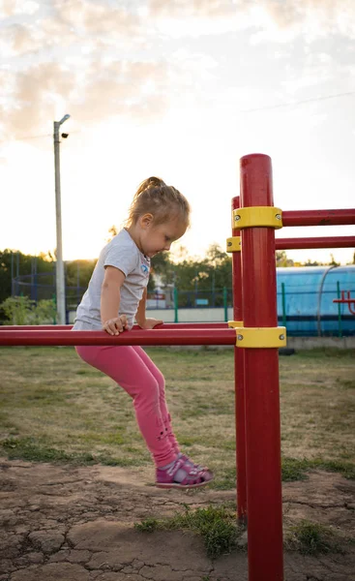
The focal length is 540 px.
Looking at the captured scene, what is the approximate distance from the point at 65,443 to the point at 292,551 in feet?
6.51

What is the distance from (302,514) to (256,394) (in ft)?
3.96

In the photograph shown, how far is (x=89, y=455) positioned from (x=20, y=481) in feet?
1.75

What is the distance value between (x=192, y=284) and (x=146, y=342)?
3749 cm

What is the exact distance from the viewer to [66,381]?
6574mm

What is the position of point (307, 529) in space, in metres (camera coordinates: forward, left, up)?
(2.02, -0.48, -0.89)

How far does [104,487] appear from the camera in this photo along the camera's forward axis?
8.64 ft

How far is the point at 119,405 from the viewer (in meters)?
4.97

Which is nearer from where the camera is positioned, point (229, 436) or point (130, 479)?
point (130, 479)

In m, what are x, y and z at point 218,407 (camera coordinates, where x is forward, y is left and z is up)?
(4.85, -0.36, -1.04)

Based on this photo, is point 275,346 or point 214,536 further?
point 214,536

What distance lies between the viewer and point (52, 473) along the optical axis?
288 centimetres

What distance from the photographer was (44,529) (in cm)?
212

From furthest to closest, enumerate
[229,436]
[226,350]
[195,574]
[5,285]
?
[5,285] > [226,350] > [229,436] > [195,574]

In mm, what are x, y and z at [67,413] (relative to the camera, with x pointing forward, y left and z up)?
(4594, 934, -1044)

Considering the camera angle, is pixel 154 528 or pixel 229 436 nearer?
pixel 154 528

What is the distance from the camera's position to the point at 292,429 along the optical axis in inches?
158

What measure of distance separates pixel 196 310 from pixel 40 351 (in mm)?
7272

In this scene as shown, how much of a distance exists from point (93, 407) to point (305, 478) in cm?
253

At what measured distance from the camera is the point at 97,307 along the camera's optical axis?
1.99 m

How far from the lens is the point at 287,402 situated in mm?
5086

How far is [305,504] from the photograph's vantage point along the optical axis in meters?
2.40

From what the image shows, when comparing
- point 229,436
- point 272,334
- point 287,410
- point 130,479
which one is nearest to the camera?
point 272,334
